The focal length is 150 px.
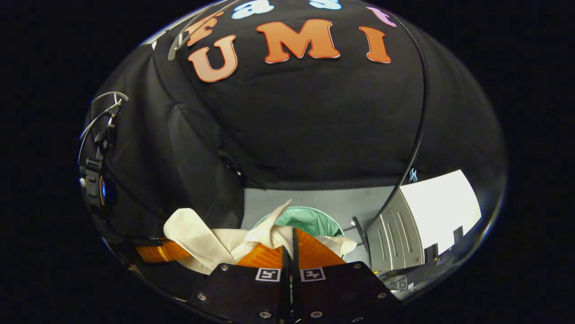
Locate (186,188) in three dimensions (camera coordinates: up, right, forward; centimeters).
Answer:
(-17.2, -67.4, 75.6)

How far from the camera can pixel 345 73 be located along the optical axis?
0.54 m

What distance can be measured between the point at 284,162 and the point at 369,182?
0.77 meters

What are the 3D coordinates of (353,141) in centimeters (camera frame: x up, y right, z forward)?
(17.5, 42.5, 85.8)

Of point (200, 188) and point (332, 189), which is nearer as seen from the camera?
point (200, 188)

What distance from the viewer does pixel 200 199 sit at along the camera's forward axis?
835 millimetres

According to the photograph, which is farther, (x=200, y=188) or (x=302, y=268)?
(x=200, y=188)

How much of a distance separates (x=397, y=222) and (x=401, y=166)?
30.08 inches

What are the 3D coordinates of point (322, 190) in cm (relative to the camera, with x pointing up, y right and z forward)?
(-23.9, 29.0, 119.7)

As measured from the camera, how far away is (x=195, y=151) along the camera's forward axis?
2.741 ft

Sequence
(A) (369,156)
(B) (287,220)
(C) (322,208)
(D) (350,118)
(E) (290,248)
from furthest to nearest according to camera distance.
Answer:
(C) (322,208), (A) (369,156), (D) (350,118), (B) (287,220), (E) (290,248)

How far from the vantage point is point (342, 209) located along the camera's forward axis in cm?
103.8

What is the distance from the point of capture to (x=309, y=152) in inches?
37.71

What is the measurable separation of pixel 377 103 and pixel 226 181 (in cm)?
122.6

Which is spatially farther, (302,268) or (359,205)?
(359,205)

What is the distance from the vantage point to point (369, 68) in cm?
48.3

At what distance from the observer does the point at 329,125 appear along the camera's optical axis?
31.27 inches

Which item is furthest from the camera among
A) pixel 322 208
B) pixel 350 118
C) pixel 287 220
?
pixel 322 208

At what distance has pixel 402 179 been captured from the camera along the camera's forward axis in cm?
39.4

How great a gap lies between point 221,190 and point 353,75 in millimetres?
1226

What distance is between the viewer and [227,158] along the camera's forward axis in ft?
3.39

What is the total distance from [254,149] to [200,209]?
2.053 ft

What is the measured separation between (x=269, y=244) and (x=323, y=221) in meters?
0.53
